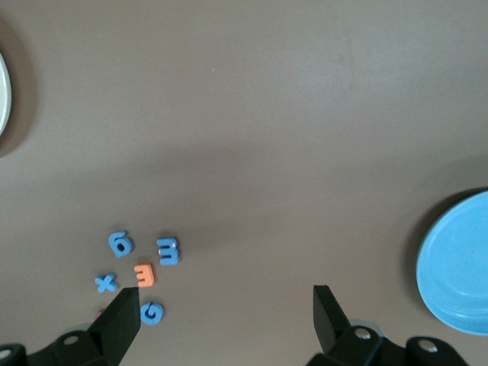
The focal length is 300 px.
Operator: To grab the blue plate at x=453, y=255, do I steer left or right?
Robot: right
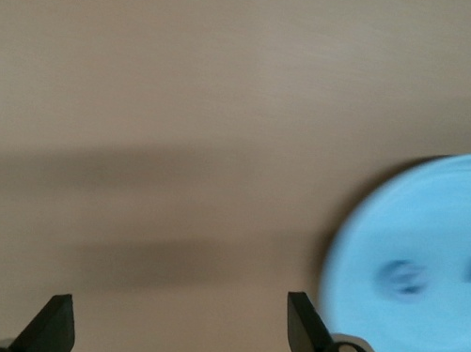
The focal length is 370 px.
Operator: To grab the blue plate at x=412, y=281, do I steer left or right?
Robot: right
